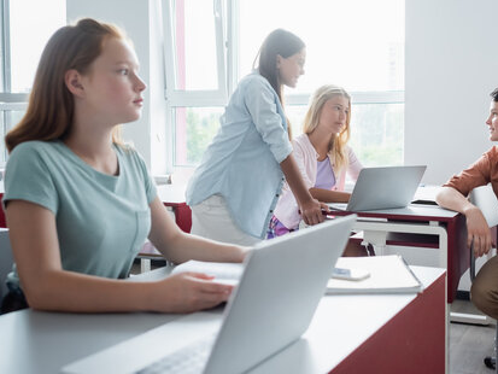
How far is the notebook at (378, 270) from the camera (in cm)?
126.1
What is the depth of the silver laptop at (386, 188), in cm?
244.7
